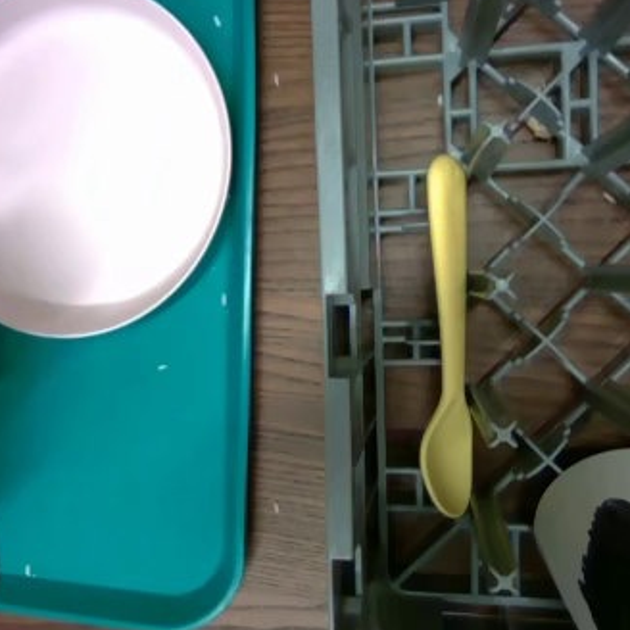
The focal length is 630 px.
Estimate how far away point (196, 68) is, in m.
0.317
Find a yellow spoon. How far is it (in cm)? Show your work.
Position in the image: (450, 431)
Endpoints: (446, 156), (446, 515)
Apparent span = 515 - 156 = 359 px
Actual span ≈ 15.3 cm
Depth = focal length × actual span / apparent span = 630 × 15.3 / 359 = 26.8 cm
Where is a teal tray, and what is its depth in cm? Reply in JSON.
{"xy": [95, 423], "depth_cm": 34.8}
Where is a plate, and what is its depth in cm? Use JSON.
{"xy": [70, 131], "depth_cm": 34.0}
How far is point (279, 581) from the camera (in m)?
0.332
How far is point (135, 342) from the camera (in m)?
0.340
